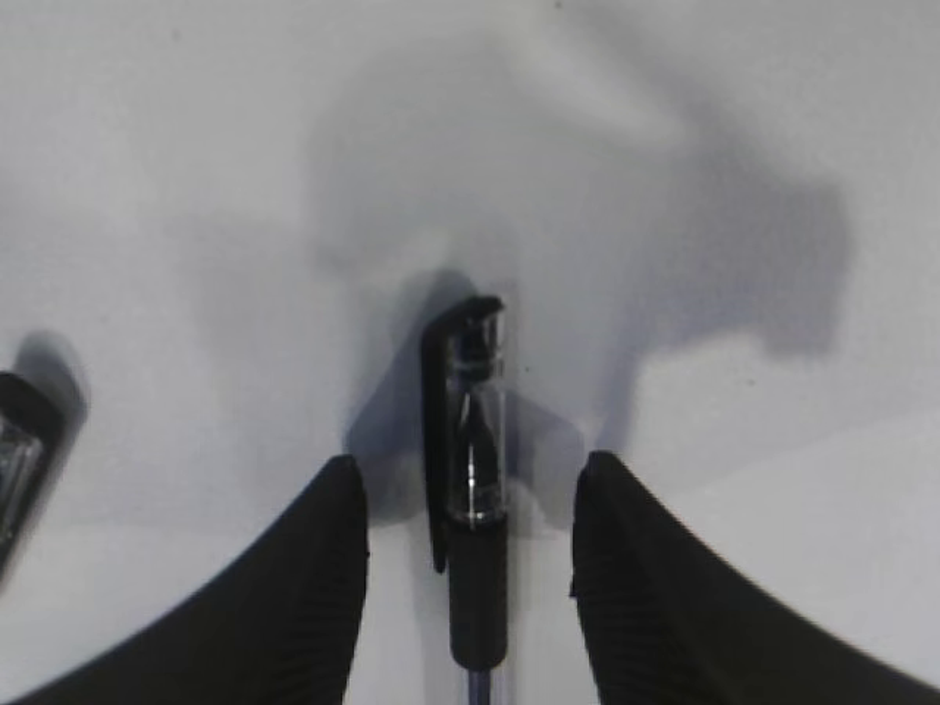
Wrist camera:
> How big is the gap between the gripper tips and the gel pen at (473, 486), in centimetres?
0.7cm.
